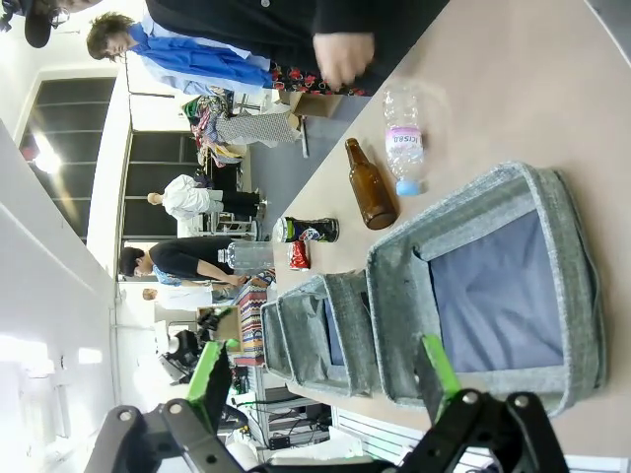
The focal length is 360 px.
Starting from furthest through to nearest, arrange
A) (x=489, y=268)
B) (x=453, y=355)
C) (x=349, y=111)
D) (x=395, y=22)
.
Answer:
(x=349, y=111), (x=395, y=22), (x=453, y=355), (x=489, y=268)

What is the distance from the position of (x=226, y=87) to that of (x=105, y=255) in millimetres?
5106

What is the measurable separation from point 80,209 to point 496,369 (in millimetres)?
6659

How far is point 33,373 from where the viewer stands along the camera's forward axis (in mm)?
2181

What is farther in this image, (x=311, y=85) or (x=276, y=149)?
(x=276, y=149)

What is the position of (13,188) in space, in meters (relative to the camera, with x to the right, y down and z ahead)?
(-2.416, -0.437, 2.058)

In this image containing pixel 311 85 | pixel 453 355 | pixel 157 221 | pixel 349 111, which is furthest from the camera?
pixel 157 221

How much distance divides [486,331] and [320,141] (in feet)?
9.099

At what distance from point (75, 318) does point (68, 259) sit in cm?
72.2

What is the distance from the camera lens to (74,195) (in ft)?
17.430

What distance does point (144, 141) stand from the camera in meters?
6.230

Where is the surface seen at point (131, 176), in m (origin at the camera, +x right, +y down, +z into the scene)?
(-3.503, -1.265, 6.031)

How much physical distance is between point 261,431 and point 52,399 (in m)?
2.137

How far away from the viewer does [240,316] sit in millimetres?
2561

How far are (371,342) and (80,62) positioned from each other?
7537 millimetres

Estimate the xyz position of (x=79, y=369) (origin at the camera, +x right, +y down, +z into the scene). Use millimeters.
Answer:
(-2815, 1493, 3368)

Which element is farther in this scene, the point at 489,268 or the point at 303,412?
the point at 303,412

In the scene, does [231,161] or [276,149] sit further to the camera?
[276,149]

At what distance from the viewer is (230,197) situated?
477.2 cm

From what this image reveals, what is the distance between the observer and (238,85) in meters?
1.490

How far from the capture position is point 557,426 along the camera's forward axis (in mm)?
274

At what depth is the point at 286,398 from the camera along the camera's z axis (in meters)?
2.414

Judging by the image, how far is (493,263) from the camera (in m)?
0.373
